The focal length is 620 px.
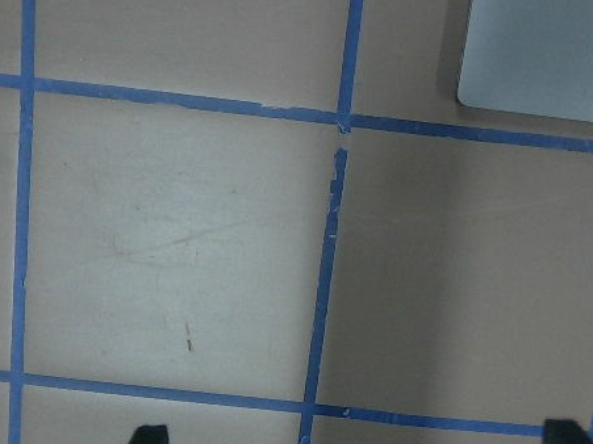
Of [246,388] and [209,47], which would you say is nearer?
[209,47]

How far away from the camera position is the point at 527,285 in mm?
485

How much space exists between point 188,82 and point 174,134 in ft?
0.133

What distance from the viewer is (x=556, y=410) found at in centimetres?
51.4

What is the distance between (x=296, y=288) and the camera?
49.1 cm

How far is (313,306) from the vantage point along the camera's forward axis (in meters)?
0.494

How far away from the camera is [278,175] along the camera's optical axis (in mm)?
468

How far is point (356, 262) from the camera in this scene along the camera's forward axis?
484 millimetres

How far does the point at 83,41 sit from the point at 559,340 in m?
0.436

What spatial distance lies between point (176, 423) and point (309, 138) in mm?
262

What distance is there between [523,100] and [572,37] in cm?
5.4

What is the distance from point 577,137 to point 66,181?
388 mm

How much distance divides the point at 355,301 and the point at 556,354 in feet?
0.565

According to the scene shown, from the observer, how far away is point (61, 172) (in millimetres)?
472

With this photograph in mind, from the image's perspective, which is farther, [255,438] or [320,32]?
[255,438]

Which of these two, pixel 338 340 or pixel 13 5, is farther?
pixel 338 340

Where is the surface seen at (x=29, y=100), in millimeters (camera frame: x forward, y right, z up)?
(459, -198, 90)

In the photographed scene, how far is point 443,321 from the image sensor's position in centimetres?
49.5

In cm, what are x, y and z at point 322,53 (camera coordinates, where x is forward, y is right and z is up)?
(44.5, 1.9, 12.3)

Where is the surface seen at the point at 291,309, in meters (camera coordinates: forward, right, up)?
(0.495, -0.004, -0.070)

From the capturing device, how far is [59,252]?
0.488 meters
